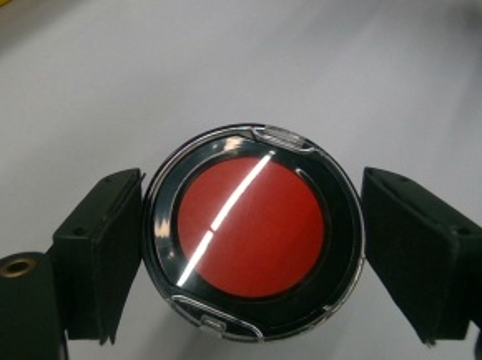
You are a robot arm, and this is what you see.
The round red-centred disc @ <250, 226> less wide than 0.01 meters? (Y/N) N
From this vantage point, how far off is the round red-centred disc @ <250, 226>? About 8 centimeters from the camera.
